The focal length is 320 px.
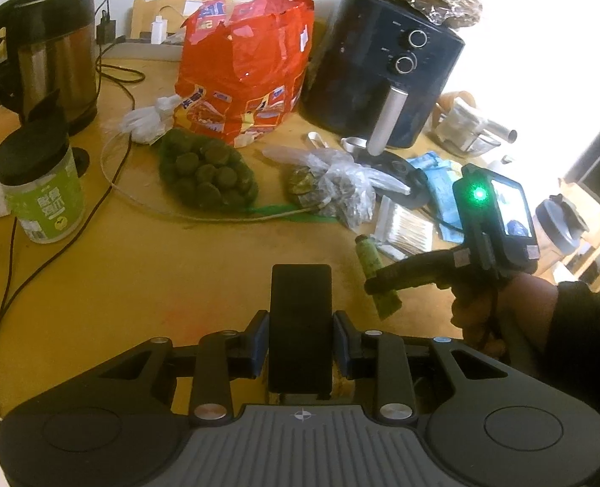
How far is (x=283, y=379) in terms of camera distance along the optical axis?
0.127 meters

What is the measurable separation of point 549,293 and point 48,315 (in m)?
0.447

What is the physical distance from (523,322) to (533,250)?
6.3cm

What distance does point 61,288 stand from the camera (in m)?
0.268

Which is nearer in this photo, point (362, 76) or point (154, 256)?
point (154, 256)

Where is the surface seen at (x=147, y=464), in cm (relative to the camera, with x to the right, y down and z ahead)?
(-2.7, 3.9, 4.1)

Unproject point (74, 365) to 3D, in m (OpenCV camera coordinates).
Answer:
(-0.219, 0.118, 0.230)

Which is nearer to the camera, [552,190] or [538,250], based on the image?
[538,250]

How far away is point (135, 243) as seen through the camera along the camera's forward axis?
329mm

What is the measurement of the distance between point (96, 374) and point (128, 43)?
2.622 ft

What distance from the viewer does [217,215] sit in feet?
1.262

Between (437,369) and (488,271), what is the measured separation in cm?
14.4

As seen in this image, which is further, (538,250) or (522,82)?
(522,82)

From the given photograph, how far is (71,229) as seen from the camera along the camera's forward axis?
30.5 centimetres

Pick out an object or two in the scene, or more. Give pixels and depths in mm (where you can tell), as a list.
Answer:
- yellow table [157, 269]: 320 mm
- black phone-like slab [300, 324]: 134 mm
- desk [135, 269]: 312 mm
- steel kettle [52, 53]
- dark air fryer [381, 71]: 461 mm

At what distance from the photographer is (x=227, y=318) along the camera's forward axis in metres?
0.312

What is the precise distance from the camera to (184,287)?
31.8cm

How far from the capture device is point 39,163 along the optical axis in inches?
8.59
